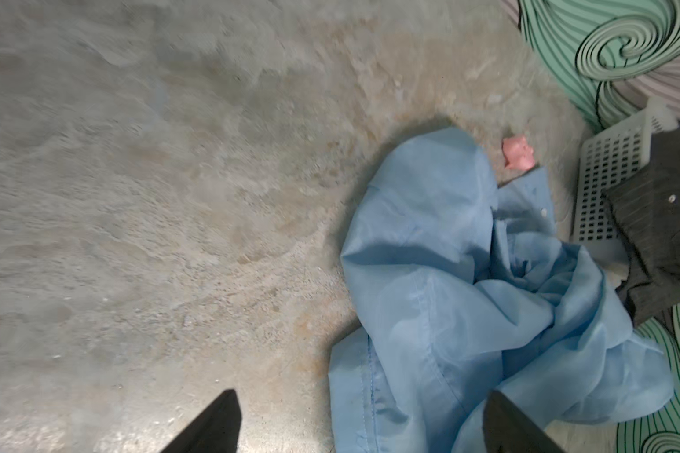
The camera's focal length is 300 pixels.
(1) Checking alignment with the blue cloth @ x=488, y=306: does the arm go left or right?
Solution: Hmm, right.
(2) Forward gap along the gripper's axis between gripper tips and the blue cloth? A rough figure will do.
Solution: I'd say 138 mm.
